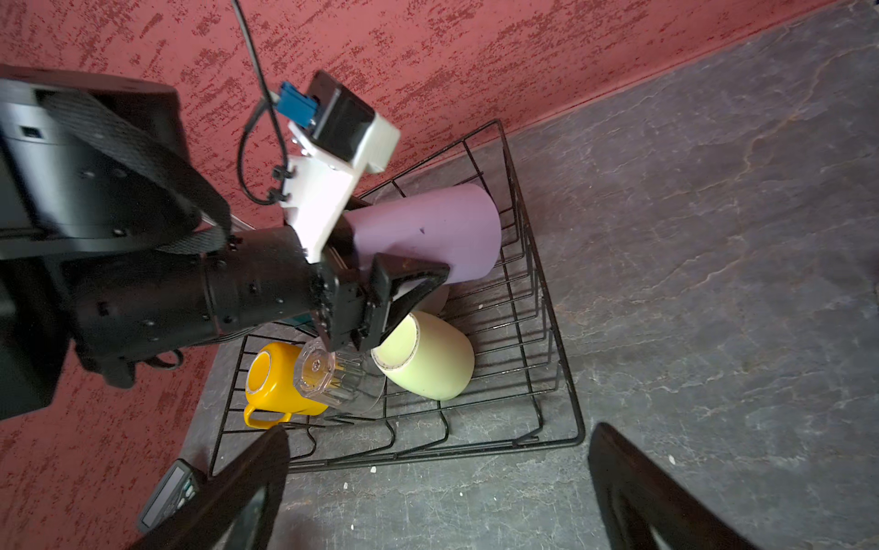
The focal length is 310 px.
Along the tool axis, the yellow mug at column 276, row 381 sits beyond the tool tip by 22.0 cm.
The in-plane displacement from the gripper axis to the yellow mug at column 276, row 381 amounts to 19.9 cm to the left and 19.9 cm down.
